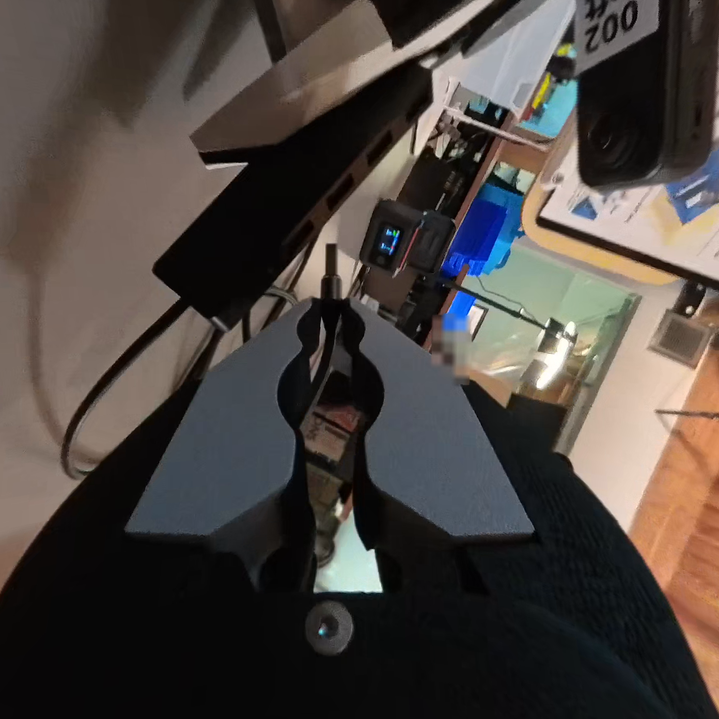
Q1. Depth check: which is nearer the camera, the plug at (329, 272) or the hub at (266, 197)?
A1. The hub.

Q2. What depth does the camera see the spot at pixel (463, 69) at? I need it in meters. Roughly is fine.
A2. About 0.30 m.

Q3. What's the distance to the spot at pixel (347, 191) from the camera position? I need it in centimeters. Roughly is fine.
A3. About 13 cm.

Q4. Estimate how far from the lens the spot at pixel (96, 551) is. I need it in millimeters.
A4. About 61 mm.

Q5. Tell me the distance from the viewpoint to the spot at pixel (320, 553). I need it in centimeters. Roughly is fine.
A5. About 389 cm.

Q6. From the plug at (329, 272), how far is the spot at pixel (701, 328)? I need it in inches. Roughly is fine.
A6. About 184 in.

